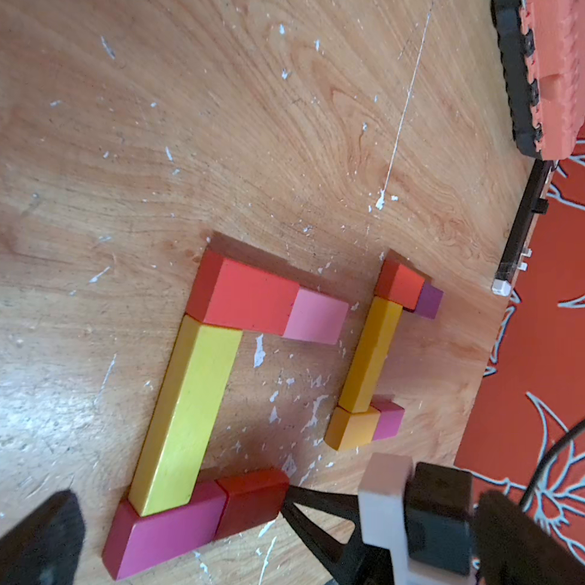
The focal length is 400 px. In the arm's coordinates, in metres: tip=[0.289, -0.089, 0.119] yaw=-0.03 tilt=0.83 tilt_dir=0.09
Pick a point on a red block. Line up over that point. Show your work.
Red block: at (239, 298)
Spot straight below the gripper: (86, 351)
Offset right in the picture ≈ 0.068 m
Offset up in the picture ≈ 0.004 m
Picture right, in the arm's axes = (cos(yaw), sin(yaw)) = (cos(-0.03), sin(-0.03)) = (1.000, -0.030)
Picture up, in the arm's axes = (-sin(yaw), cos(yaw)) = (0.030, 1.000)
Move = offset right × picture right + offset up × picture up = 0.068 × (1.000, -0.030) + 0.004 × (0.030, 1.000) = (0.068, 0.002) m
Target = tip + move = (0.289, -0.089) + (0.068, 0.002) = (0.357, -0.087) m
Length of the move = √(0.068² + 0.002²) = 0.068 m
Lined up to begin with (within 0.02 m)? 0.068 ≥ 0.02, so no
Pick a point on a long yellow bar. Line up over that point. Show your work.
Long yellow bar: at (203, 355)
Spot straight below the gripper: (86, 351)
Offset right in the picture ≈ 0.047 m
Offset up in the picture ≈ -0.018 m
Picture right, in the arm's axes = (cos(yaw), sin(yaw)) = (cos(-0.03), sin(-0.03)) = (1.000, -0.030)
Picture up, in the arm's axes = (-sin(yaw), cos(yaw)) = (0.030, 1.000)
Move = offset right × picture right + offset up × picture up = 0.047 × (1.000, -0.030) + (-0.018) × (0.030, 1.000) = (0.046, -0.019) m
Target = tip + move = (0.289, -0.089) + (0.046, -0.019) = (0.335, -0.108) m
Length of the move = √(0.046² + (-0.019)²) = 0.050 m
Lined up to begin with (within 0.02 m)? 0.050 ≥ 0.02, so no
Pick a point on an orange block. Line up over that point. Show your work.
Orange block: at (398, 283)
Spot straight below the gripper: (86, 351)
Offset right in the picture ≈ 0.234 m
Offset up in the picture ≈ -0.038 m, ignoring height (the point only appears above the landing spot because of the viewpoint)
Picture right, in the arm's axes = (cos(yaw), sin(yaw)) = (cos(-0.03), sin(-0.03)) = (1.000, -0.030)
Picture up, in the arm's axes = (-sin(yaw), cos(yaw)) = (0.030, 1.000)
Move = offset right × picture right + offset up × picture up = 0.234 × (1.000, -0.030) + (-0.038) × (0.030, 1.000) = (0.233, -0.045) m
Target = tip + move = (0.289, -0.089) + (0.233, -0.045) = (0.522, -0.134) m
Length of the move = √(0.233² + (-0.045)²) = 0.237 m
Lined up to begin with (within 0.02 m)? 0.237 ≥ 0.02, so no
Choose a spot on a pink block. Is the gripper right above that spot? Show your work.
Pink block: at (143, 542)
Spot straight below the gripper: (86, 351)
Offset right in the picture ≈ 0.005 m
Offset up in the picture ≈ -0.095 m
Picture right, in the arm's axes = (cos(yaw), sin(yaw)) = (cos(-0.03), sin(-0.03)) = (1.000, -0.030)
Picture up, in the arm's axes = (-sin(yaw), cos(yaw)) = (0.030, 1.000)
Move = offset right × picture right + offset up × picture up = 0.005 × (1.000, -0.030) + (-0.095) × (0.030, 1.000) = (0.002, -0.095) m
Target = tip + move = (0.289, -0.089) + (0.002, -0.095) = (0.291, -0.184) m
Length of the move = √(0.002² + (-0.095)²) = 0.095 m
Lined up (within 0.02 m)? 0.095 ≥ 0.02, so no
